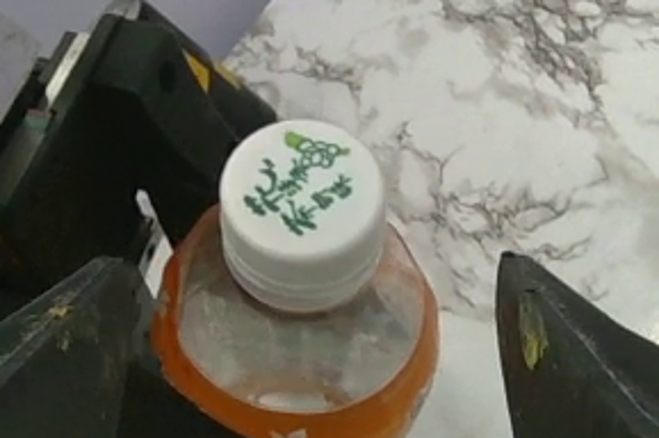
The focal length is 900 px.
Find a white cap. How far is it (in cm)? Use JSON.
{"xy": [304, 201], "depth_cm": 15.5}
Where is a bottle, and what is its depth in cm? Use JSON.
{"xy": [299, 311], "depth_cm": 16.7}
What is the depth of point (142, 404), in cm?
19.8
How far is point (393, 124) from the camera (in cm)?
59.0
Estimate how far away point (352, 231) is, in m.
0.154
